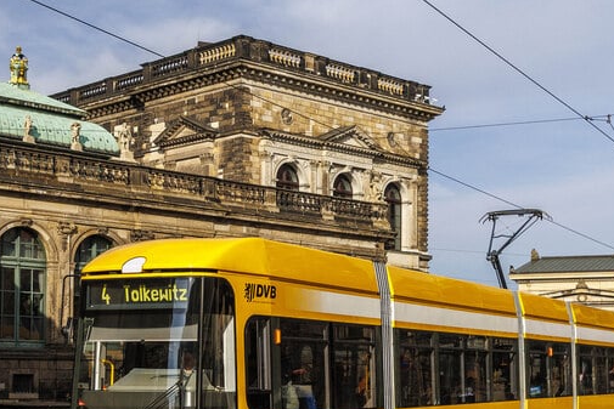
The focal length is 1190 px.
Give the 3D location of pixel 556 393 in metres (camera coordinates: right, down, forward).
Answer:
(5.31, 4.03, 25.07)

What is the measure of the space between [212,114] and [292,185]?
4.86 m

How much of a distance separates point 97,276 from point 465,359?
8118mm

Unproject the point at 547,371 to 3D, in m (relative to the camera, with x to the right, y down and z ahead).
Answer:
(5.04, 3.51, 24.68)

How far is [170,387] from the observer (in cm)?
1353

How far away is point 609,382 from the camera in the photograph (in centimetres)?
2928

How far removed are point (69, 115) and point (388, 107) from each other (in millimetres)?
18377

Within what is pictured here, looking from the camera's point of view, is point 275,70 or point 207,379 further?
point 275,70

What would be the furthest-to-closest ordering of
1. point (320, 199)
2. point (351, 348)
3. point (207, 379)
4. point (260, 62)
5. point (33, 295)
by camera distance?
point (260, 62) > point (320, 199) > point (33, 295) > point (351, 348) > point (207, 379)

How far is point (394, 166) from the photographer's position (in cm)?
6034

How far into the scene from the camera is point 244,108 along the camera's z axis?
5309 cm

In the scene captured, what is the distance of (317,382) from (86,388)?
3149mm

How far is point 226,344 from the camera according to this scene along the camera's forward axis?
45.1 feet

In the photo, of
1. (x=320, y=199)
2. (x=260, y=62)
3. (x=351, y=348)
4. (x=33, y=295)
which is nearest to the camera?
(x=351, y=348)

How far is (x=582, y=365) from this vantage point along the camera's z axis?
88.8ft

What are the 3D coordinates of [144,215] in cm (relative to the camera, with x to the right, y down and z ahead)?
(-505, 34, 3688)

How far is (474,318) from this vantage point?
2101 cm

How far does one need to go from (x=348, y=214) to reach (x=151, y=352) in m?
31.6

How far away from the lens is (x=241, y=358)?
13898 millimetres

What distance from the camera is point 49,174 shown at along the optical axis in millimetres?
34889

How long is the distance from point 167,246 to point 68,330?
7.20 ft

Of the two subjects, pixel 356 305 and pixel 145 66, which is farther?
pixel 145 66

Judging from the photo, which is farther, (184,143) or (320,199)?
(184,143)
